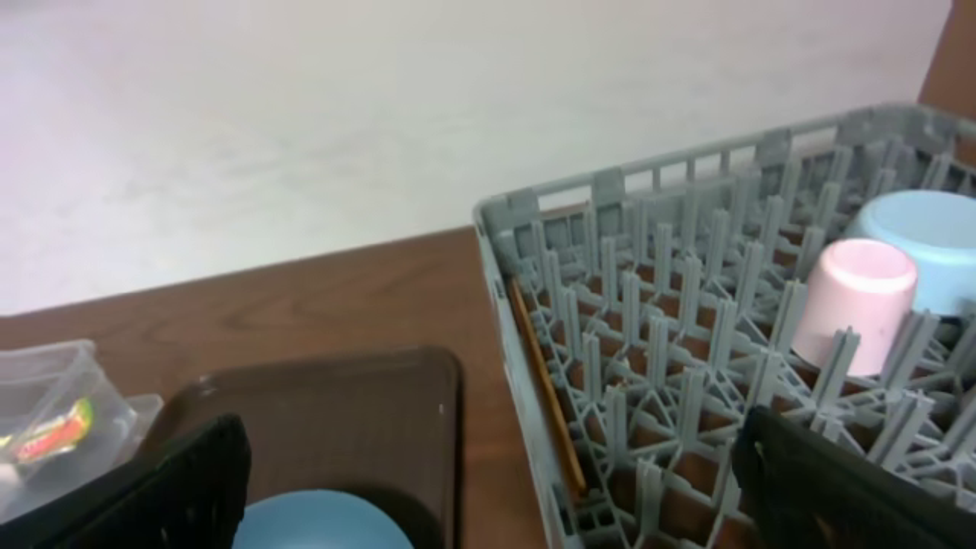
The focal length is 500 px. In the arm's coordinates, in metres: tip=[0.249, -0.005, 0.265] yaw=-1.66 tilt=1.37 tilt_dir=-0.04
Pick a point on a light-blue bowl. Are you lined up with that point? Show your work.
Light-blue bowl: at (934, 229)
Where the gripper would land, going straight down: below the picture
Error right in the picture ≈ 0.308 m
Error up in the picture ≈ 0.265 m
Picture right, in the arm's axes = (cos(yaw), sin(yaw)) = (cos(-1.66), sin(-1.66)) = (-0.089, -0.996)
Picture up, in the arm's axes = (-sin(yaw), cos(yaw)) = (0.996, -0.089)
Move = error right × picture right + error up × picture up = 0.308 × (-0.089, -0.996) + 0.265 × (0.996, -0.089) = (0.237, -0.330) m
Target = tip + move = (0.249, -0.005) + (0.237, -0.330) = (0.486, -0.335) m
Length of the move = √(0.237² + (-0.330)²) = 0.406 m
Lined up (within 0.02 m)? 0.406 ≥ 0.02, so no
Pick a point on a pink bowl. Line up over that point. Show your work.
Pink bowl: at (857, 301)
Where the gripper would land, going straight down: below the picture
Error right in the picture ≈ 0.222 m
Error up in the picture ≈ 0.207 m
Picture right, in the arm's axes = (cos(yaw), sin(yaw)) = (cos(-1.66), sin(-1.66)) = (-0.089, -0.996)
Picture up, in the arm's axes = (-sin(yaw), cos(yaw)) = (0.996, -0.089)
Move = error right × picture right + error up × picture up = 0.222 × (-0.089, -0.996) + 0.207 × (0.996, -0.089) = (0.186, -0.240) m
Target = tip + move = (0.249, -0.005) + (0.186, -0.240) = (0.435, -0.245) m
Length of the move = √(0.186² + (-0.240)²) = 0.304 m
Lined up to begin with (within 0.02 m)? 0.304 ≥ 0.02, so no
